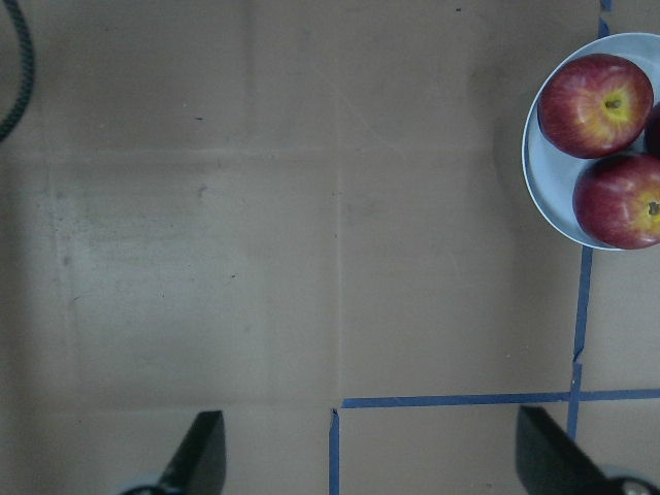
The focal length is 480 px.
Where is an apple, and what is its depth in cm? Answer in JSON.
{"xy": [596, 100], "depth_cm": 35.1}
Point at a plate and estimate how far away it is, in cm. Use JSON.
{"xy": [551, 188], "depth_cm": 42.8}
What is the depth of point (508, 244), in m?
0.442
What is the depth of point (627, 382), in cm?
47.1
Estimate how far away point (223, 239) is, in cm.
43.2
